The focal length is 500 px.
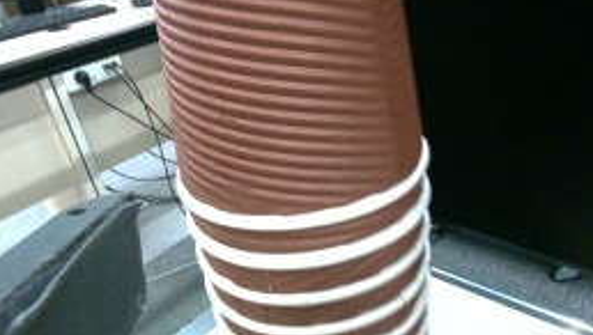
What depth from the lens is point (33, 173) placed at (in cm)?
140.2

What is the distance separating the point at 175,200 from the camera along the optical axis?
6.386 feet

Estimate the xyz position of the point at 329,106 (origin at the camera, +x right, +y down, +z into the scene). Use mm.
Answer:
(9, -16, 131)

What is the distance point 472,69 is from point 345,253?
0.99 m

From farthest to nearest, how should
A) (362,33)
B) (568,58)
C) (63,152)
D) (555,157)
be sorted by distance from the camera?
(63,152) → (555,157) → (568,58) → (362,33)

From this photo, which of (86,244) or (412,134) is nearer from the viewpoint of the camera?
(86,244)

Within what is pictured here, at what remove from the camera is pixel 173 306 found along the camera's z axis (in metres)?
1.41

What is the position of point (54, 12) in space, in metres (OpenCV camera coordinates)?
(-0.769, -0.495, 1.650)

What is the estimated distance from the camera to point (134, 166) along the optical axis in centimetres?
208.4

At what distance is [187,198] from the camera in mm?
162

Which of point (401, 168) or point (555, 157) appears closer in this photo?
point (401, 168)

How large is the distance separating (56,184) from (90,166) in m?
0.10

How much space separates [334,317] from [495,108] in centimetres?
99.5

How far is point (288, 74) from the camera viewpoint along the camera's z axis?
12.7cm

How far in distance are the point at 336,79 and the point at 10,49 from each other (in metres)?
1.37

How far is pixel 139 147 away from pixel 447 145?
0.94m

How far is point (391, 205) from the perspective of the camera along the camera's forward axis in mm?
147

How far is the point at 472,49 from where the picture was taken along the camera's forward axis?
102.3 cm

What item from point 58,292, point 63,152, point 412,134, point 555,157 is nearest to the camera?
point 58,292

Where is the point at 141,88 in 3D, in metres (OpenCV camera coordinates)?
(-0.460, -0.237, 1.531)

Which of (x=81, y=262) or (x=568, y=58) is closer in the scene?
(x=81, y=262)

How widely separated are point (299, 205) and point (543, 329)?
0.36m

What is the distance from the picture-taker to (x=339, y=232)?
144 mm
